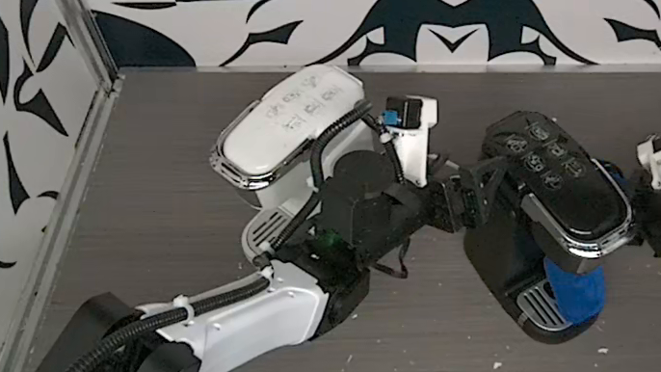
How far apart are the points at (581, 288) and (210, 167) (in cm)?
48.9
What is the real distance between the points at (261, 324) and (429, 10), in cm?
71.0
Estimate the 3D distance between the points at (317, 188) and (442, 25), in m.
0.602
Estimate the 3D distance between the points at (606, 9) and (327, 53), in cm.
46.8
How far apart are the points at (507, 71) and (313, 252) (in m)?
0.663
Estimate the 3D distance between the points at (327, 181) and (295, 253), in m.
0.081
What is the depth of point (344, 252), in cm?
68.1
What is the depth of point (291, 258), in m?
0.666
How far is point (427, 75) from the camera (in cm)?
124.2
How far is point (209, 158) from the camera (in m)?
0.827
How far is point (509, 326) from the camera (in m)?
0.942
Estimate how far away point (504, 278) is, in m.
0.941
